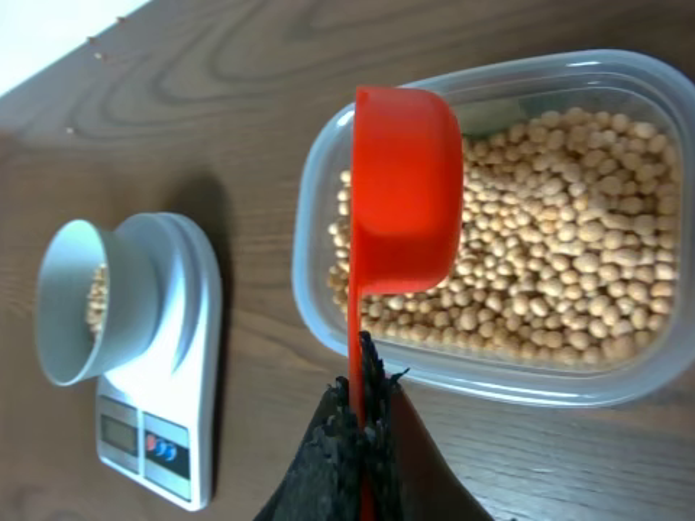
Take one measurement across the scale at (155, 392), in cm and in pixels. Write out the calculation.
Real span ≈ 22.0 cm
Edges: (151, 489), (166, 213)
Span in the image = √((166 − 151)² + (489 − 213)²) = 276 px
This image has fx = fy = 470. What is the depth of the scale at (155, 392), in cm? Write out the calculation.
Depth = focal length × real span / span in the image = 470 × 22.0 / 276 = 37.5 cm
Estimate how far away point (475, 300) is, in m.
0.20
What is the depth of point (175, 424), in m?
0.35
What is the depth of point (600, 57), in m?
0.15
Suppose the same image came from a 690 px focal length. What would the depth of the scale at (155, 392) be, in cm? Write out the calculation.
Depth = focal length × real span / span in the image = 690 × 22.0 / 276 = 55.0 cm
